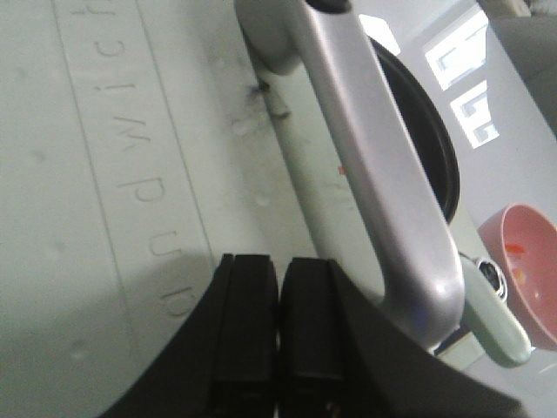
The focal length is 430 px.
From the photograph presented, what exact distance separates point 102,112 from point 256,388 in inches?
3.78

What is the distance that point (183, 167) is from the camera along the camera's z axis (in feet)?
0.446

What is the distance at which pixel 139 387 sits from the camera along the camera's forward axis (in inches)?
2.64

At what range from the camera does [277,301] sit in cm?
10.4

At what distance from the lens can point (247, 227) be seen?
135 millimetres

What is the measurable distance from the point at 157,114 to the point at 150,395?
0.309ft

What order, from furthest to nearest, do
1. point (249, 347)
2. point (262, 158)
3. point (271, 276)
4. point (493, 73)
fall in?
1. point (493, 73)
2. point (262, 158)
3. point (271, 276)
4. point (249, 347)

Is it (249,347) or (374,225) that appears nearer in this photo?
(249,347)

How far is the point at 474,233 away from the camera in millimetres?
338

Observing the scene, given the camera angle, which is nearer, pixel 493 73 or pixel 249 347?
pixel 249 347

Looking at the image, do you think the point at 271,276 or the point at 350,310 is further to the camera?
the point at 271,276

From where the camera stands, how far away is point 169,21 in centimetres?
15.2

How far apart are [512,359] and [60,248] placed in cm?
22.8

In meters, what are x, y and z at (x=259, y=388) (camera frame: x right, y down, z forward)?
(-0.003, 0.034, 0.074)

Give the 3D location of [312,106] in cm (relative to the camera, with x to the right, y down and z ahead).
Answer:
(1.3, -3.3, 16.8)

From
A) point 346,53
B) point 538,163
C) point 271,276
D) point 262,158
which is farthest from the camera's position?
point 538,163

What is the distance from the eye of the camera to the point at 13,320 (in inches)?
4.21

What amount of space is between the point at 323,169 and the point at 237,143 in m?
0.035

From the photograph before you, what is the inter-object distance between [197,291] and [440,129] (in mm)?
273

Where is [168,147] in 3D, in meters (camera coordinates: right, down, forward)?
(-0.035, -0.013, 0.137)

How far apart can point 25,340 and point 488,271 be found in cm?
27.8

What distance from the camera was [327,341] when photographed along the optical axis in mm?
85

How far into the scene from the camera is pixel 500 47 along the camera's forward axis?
2.494 feet
